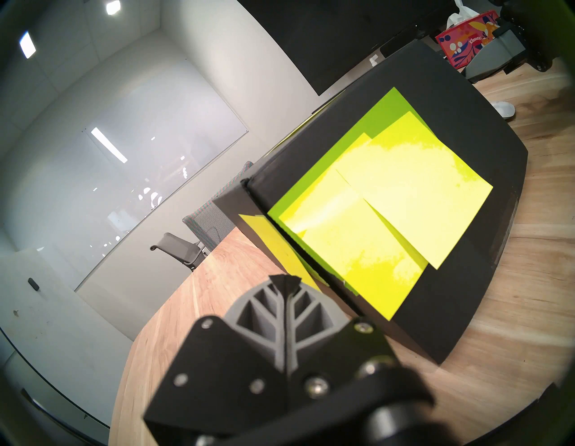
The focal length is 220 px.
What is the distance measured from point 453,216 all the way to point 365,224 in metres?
0.058

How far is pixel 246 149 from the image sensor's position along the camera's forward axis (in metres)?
2.756

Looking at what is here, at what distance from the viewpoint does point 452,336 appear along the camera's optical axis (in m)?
0.116

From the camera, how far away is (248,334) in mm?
75

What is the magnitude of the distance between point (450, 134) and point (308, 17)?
141.2cm

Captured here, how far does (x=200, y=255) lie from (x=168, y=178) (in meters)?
1.180

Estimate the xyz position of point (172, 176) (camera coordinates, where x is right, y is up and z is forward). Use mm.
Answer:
(-1300, 516, 2405)

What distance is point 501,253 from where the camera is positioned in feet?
0.428

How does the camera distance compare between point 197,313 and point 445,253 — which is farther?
point 197,313

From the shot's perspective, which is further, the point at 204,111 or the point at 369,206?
the point at 204,111

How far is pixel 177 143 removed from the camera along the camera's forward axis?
241.7cm

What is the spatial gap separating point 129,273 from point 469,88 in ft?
9.489

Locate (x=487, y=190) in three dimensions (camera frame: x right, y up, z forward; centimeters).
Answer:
(13.4, 2.1, 12.6)

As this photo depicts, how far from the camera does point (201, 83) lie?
2.500m

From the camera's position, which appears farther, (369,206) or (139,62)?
(139,62)

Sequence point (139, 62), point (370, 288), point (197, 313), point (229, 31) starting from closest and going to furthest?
point (370, 288) → point (197, 313) → point (229, 31) → point (139, 62)

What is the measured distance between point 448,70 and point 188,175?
2.694 meters

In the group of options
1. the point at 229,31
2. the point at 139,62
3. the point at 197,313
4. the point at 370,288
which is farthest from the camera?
the point at 139,62

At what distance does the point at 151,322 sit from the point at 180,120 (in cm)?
244.9

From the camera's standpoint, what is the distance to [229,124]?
266.0 centimetres

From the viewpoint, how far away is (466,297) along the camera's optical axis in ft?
0.394

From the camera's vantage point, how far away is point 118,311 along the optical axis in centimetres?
216.3

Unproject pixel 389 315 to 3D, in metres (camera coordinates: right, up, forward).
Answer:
(0.056, -0.051, 0.113)
